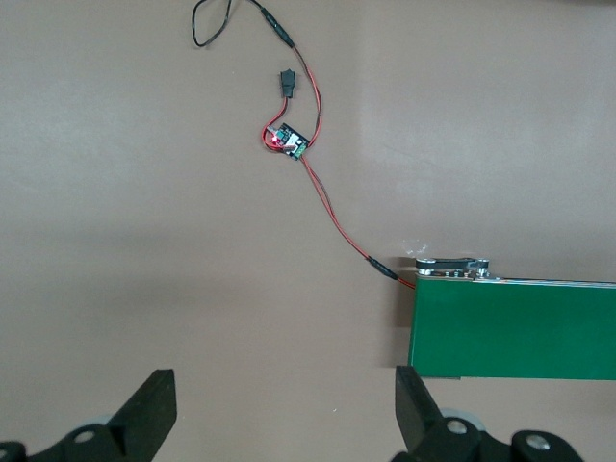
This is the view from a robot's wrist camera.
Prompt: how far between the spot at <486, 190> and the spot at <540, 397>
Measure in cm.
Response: Around 38.3 cm.

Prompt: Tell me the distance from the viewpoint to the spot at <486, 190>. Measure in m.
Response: About 0.594 m from the camera.

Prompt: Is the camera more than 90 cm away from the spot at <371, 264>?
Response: No

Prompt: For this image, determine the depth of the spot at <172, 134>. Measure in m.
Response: I'd estimate 0.555 m.

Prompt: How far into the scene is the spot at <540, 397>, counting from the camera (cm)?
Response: 65.2 cm.

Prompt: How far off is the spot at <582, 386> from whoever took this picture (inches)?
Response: The spot at <582, 386> sits about 25.7 in away.

